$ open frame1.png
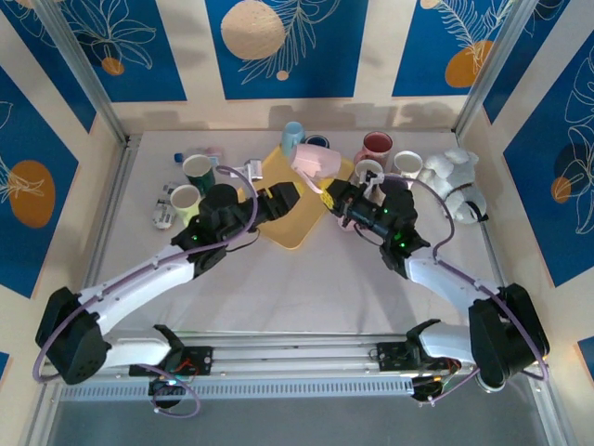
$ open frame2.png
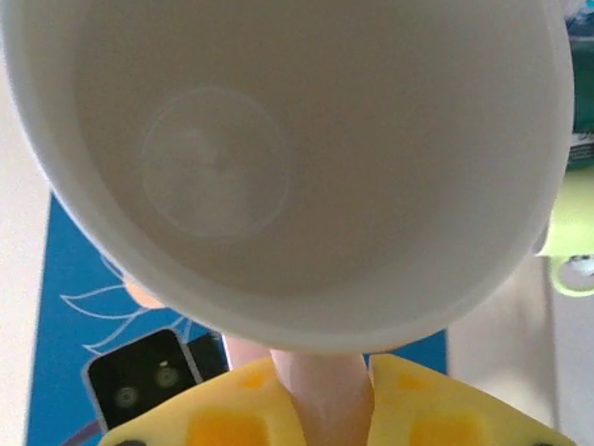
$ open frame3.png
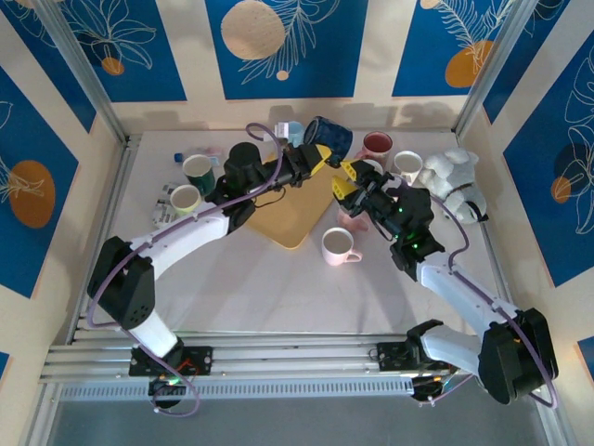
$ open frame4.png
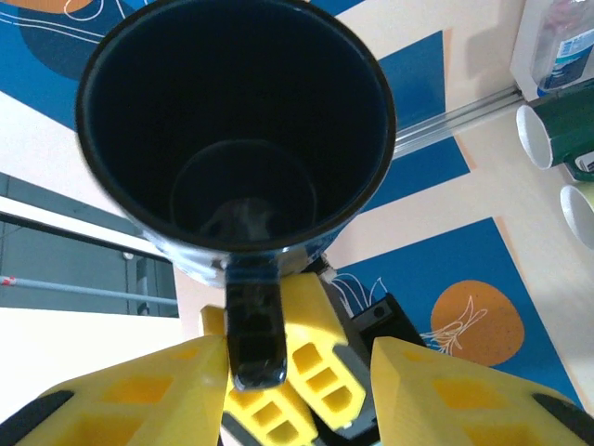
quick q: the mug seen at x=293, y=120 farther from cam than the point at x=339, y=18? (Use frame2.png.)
yes
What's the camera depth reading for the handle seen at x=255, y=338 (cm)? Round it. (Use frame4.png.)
The camera is 10 cm from the handle seen at x=255, y=338.
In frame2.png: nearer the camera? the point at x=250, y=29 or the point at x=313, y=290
The point at x=313, y=290 is nearer the lens.
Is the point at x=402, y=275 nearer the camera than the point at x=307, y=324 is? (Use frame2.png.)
no
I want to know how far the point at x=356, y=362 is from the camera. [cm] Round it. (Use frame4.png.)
Maybe 13 cm.
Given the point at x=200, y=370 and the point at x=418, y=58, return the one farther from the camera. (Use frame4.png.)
The point at x=418, y=58 is farther.
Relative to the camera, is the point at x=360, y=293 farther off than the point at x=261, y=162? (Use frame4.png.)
yes
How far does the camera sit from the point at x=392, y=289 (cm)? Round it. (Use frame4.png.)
The camera is 78 cm from the point at x=392, y=289.
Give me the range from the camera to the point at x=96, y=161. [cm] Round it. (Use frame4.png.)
Close to 8 cm.
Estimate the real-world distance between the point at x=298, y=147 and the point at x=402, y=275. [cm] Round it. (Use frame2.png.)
It's about 6 cm.
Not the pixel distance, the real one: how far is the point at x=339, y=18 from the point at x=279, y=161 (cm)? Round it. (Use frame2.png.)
Best guess: 4 cm.
